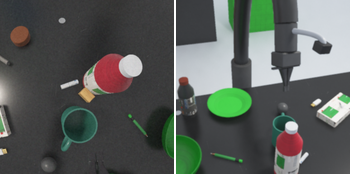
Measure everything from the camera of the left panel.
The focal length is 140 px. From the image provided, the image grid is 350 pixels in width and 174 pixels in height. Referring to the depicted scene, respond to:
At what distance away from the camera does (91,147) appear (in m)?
0.34

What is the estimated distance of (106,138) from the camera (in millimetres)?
352

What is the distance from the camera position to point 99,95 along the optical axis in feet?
1.18

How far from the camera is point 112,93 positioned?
0.37 meters

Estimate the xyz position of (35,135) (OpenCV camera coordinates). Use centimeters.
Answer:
(-13.0, 11.9, 31.6)

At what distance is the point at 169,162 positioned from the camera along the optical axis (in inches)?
15.50

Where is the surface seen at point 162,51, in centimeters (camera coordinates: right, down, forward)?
(25.4, -12.3, 41.7)

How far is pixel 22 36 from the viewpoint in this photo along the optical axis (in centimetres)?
30.3

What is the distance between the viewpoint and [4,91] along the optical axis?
308 mm

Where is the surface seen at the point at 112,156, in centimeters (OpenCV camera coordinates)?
(7.2, 19.5, 35.2)

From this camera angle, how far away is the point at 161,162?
1.266 ft

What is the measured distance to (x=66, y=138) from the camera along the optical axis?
307mm
